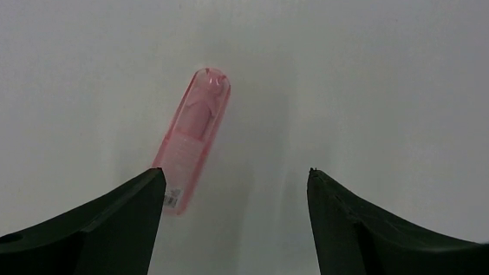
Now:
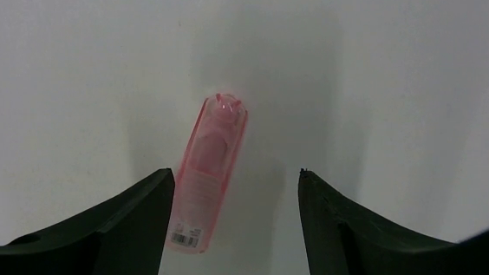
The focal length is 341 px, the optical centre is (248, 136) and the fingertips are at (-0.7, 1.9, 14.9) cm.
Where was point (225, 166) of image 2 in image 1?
[207, 133]
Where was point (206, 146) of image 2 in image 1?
[193, 113]
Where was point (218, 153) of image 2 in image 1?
[202, 120]
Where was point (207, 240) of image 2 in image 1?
[185, 203]
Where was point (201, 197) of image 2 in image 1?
[184, 158]
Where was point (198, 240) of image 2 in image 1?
[177, 201]
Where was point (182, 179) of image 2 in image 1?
[168, 144]
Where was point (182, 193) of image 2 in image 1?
[167, 156]
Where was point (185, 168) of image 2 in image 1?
[171, 134]
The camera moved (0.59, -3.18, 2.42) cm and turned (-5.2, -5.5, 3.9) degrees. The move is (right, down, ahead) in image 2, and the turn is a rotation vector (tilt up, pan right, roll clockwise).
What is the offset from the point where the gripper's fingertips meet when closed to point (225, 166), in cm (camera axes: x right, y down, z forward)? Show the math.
Match in image 1: (207, 133)
Lens distortion: small
With the camera's turn undone = (207, 133) rotated by (5.2, 5.5, -3.9) degrees = (239, 104)
Shift in y = 104 - 166 = -62 px
Pixels from centre = 104 - 136 = -32 px
Depth = (focal length × move down - pixels from centre × move ahead) / shift = (341 × (-3.18) - (-32) × 2.42) / (-62) = (-1084.38 - (-77.44)) / (-62) = -1006.94 / (-62) = 16.2 cm
Right of the camera = (x - centre x) × depth / focal length = (225 - 248) × 16.2 / 341 = -1.1 cm
Down from the camera = (y - centre y) × depth / focal length = (166 - 136) × 16.2 / 341 = 1.4 cm
From the fingertips = (right, down, depth) - fingertips = (-1.1, 1.4, 16.2) - (-0.7, 1.9, 14.9) = (-0.4, -0.5, 1.3) cm
Between the fingers? maybe
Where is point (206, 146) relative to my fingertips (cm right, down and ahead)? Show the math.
Match in image 1: (193, 113)
Lens distortion: small
With the camera's turn undone = (193, 113) rotated by (5.2, 5.5, -3.9) degrees = (223, 85)
Shift in y = 85 - 146 = -61 px
Pixels from centre = 85 - 136 = -51 px
Depth = (focal length × move down - pixels from centre × move ahead) / shift = (341 × (-3.18) - (-51) × 2.42) / (-61) = (-1084.38 - (-123.42)) / (-61) = -960.96 / (-61) = 15.8 cm
Right of the camera = (x - centre x) × depth / focal length = (206 - 248) × 15.8 / 341 = -1.9 cm
Down from the camera = (y - centre y) × depth / focal length = (146 - 136) × 15.8 / 341 = 0.5 cm
From the fingertips = (right, down, depth) - fingertips = (-1.9, 0.5, 15.8) - (-0.7, 1.9, 14.9) = (-1.2, -1.4, 0.9) cm
Between the fingers? no
